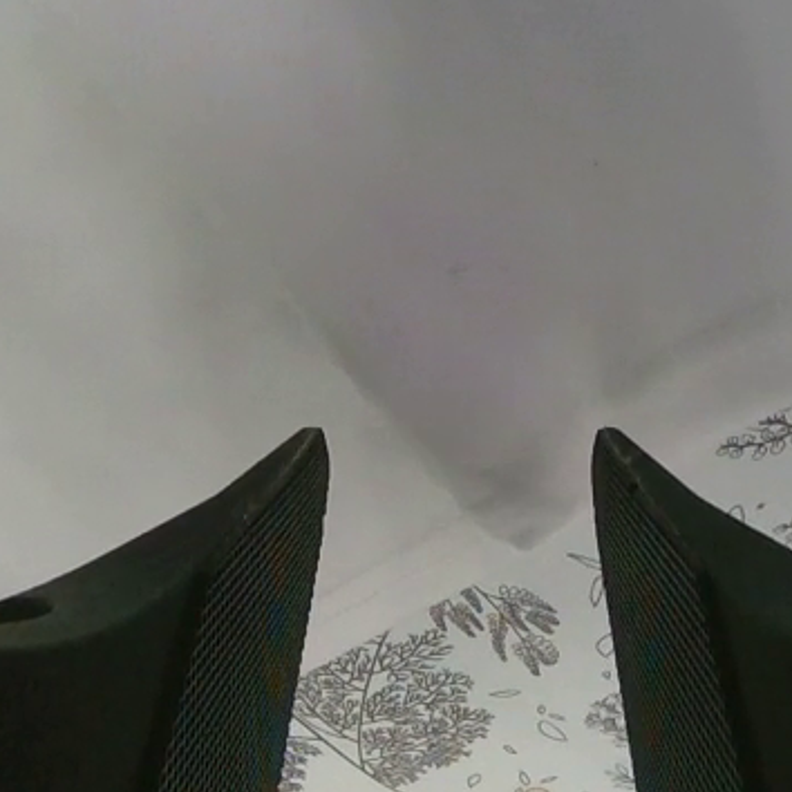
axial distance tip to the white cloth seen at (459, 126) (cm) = 3.4
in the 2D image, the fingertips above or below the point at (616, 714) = above
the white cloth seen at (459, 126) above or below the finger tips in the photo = above
